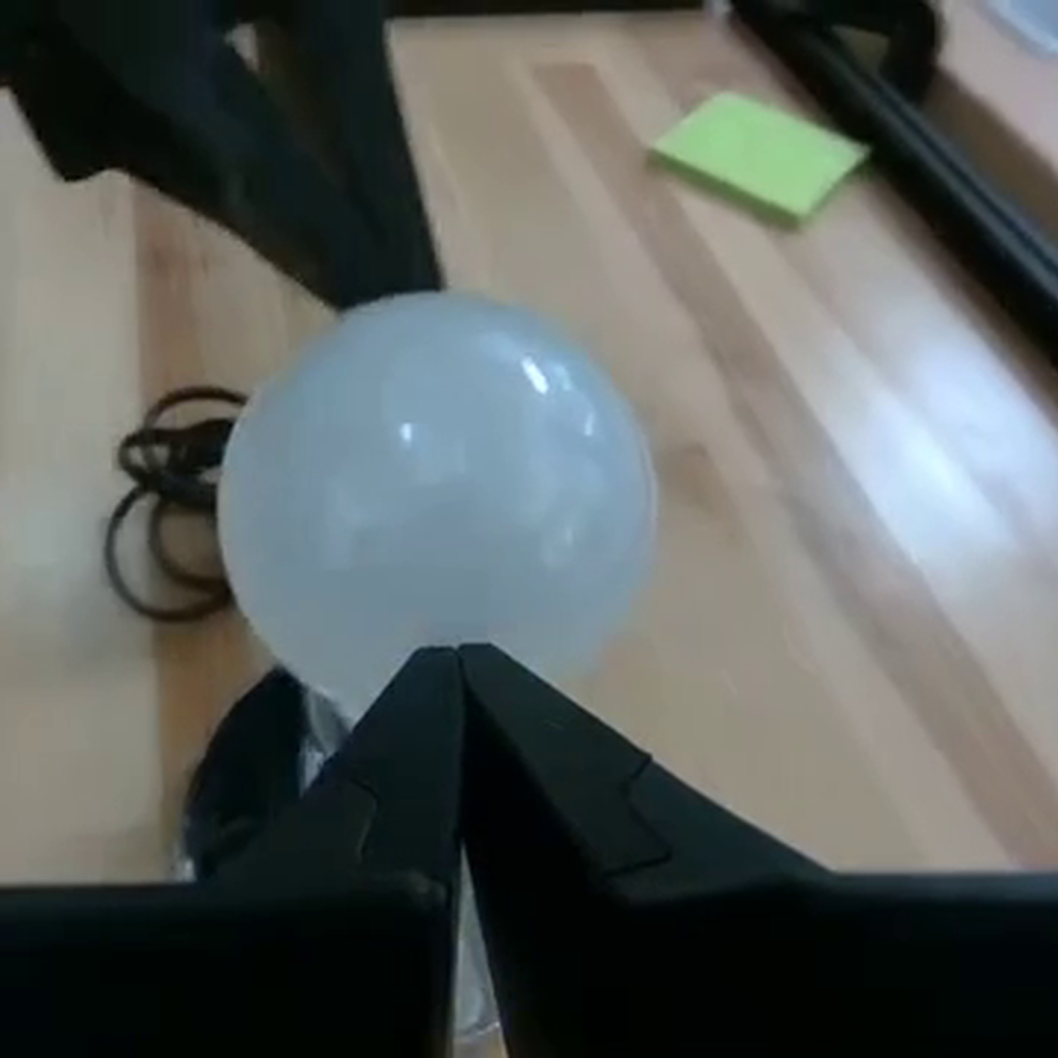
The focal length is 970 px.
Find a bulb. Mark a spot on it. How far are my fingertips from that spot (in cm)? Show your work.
Where the fingertips would meet: pixel (488, 698), depth ≈ 10.9 cm
Bulb: pixel (436, 489), depth ≈ 12.9 cm
Forward = object depth - fingertip depth = 12.9 - 10.9 = 2.0 cm
Right of the fingertips ≈ -0.5 cm
Down from the fingertips ≈ -2.4 cm
Total distance = √(forward² + right² + down²) = √(2.0² + (-0.5)² + (-2.4)²) = 3.2 cm
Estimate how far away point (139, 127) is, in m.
0.154
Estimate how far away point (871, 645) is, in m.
0.277
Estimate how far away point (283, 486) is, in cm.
13.5
